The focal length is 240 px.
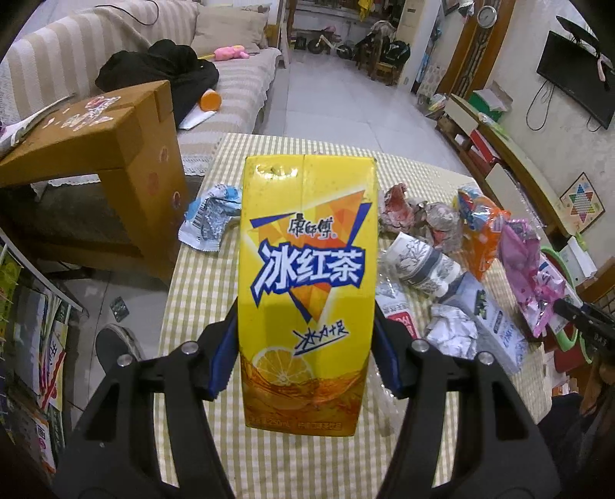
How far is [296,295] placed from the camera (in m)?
0.09

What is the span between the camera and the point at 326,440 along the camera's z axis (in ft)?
0.48

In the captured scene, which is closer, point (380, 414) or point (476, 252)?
point (380, 414)

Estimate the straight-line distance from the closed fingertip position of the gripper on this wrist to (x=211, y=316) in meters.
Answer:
0.11

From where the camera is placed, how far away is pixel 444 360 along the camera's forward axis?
0.06 metres

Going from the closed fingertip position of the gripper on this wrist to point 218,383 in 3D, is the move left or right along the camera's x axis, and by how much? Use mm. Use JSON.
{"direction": "left", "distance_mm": 29}

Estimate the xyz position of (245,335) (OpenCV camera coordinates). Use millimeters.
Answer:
(-25, 39, 90)

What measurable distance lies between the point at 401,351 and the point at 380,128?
1.76 meters

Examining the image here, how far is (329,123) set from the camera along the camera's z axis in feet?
4.63

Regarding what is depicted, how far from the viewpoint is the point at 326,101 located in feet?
5.47

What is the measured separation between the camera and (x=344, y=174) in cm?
8.9

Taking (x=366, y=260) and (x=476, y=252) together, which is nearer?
(x=366, y=260)

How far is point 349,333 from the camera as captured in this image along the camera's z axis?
87mm

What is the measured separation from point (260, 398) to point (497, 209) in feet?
1.00

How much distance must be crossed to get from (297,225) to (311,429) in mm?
95

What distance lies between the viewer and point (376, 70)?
240.8cm

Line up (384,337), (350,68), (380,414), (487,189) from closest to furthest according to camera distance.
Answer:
1. (384,337)
2. (380,414)
3. (487,189)
4. (350,68)

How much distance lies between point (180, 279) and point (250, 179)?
0.17 m

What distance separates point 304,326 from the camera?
0.09 meters

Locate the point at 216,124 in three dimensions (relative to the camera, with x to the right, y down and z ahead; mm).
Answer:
(-216, -280, 491)

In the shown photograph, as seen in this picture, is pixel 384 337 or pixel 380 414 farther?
pixel 380 414

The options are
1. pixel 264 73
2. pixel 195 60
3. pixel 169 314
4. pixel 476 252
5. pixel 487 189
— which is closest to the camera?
pixel 169 314

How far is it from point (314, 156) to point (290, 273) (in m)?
0.05

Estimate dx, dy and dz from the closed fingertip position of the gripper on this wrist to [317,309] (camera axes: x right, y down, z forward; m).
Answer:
(0.005, -0.008, -0.042)

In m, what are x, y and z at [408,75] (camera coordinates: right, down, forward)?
(1.375, -2.230, 2.382)

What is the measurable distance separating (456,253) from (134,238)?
428mm

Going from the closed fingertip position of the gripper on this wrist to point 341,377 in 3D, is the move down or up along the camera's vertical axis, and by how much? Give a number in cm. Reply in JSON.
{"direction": "down", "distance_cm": 2.3}
